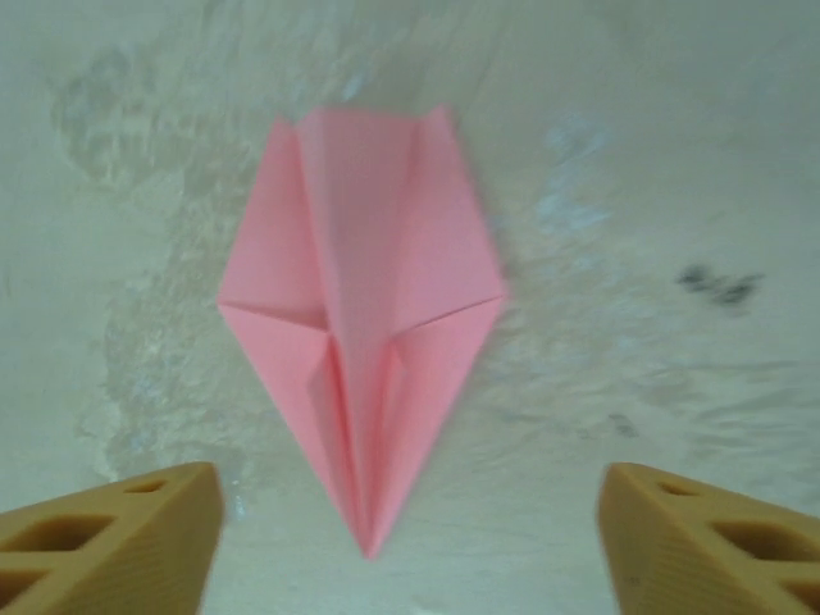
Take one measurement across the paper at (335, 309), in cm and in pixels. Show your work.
Physical size ≈ 12.3 cm
Opposite edges: (225, 273), (475, 355)
Size in the image = √((475 − 225)² + (355 − 273)²) = 263 px
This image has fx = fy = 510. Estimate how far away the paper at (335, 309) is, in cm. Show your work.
Distance from the camera = focal length × physical size / size in the image = 510 × 12.3 / 263 = 23.9 cm
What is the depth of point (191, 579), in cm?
8.6
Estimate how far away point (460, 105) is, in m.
0.247
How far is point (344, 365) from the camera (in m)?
0.223
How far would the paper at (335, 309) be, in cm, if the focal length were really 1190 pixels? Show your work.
Distance from the camera = focal length × physical size / size in the image = 1190 × 12.3 / 263 = 55.7 cm
